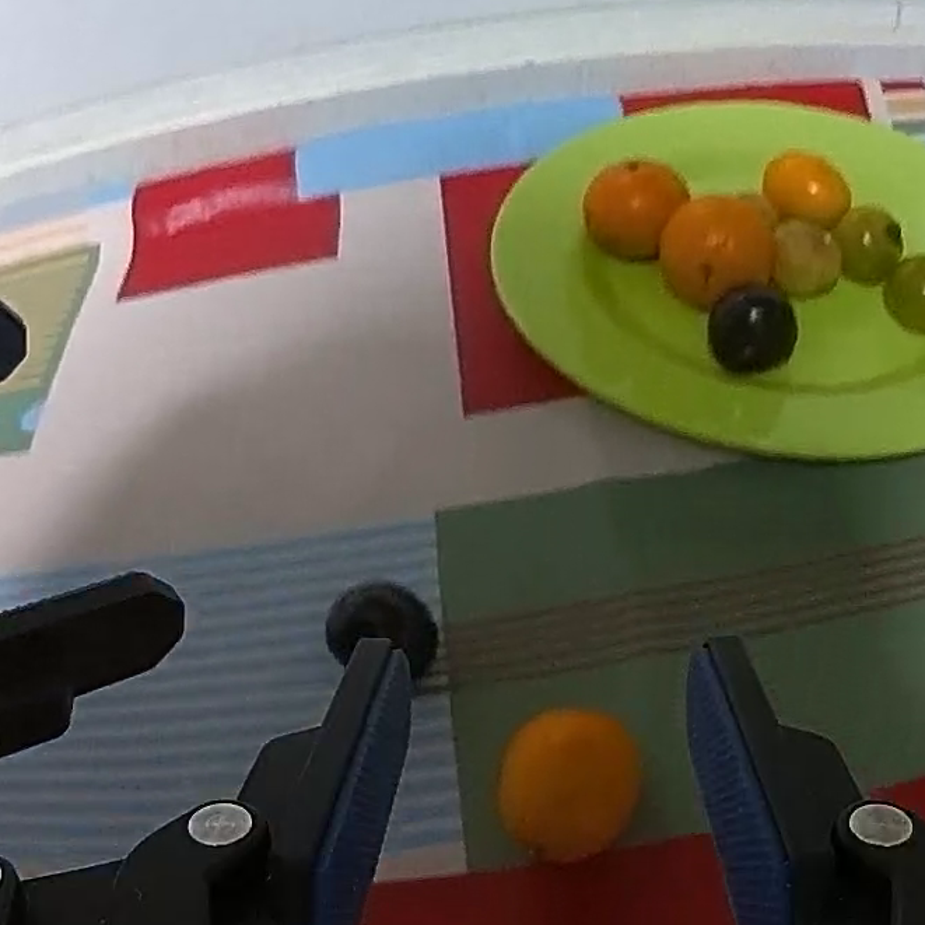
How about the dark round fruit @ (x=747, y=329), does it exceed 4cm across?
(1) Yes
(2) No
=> (2) No
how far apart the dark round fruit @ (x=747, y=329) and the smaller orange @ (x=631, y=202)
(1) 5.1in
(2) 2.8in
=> (2) 2.8in
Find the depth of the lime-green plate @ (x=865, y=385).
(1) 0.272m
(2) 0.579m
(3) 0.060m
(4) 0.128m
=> (1) 0.272m
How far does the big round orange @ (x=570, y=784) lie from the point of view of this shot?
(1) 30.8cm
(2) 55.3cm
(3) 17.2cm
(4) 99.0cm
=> (3) 17.2cm
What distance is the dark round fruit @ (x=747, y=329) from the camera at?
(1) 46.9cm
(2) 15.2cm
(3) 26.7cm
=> (3) 26.7cm
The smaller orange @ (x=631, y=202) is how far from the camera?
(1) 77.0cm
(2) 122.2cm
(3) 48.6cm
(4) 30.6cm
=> (4) 30.6cm
